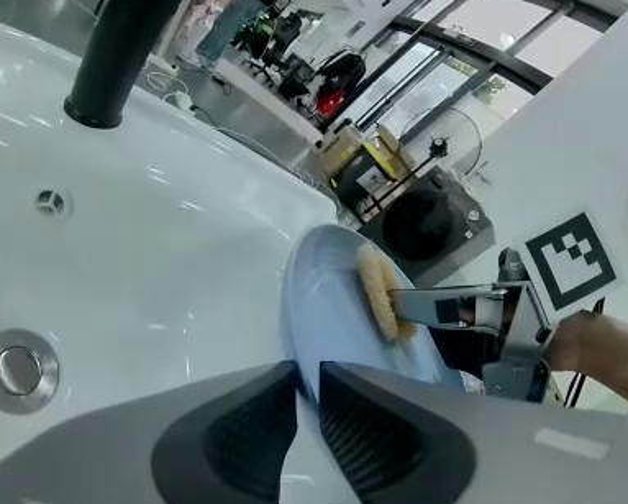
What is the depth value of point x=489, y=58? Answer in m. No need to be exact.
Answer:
2.26 metres.
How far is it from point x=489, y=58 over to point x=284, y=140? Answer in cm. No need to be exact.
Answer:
287 centimetres.
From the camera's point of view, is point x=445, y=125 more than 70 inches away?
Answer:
Yes.
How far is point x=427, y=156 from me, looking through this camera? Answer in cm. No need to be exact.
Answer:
269 centimetres.
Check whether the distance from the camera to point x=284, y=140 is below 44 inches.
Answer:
No.
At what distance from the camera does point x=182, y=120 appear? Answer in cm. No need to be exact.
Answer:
20 centimetres.
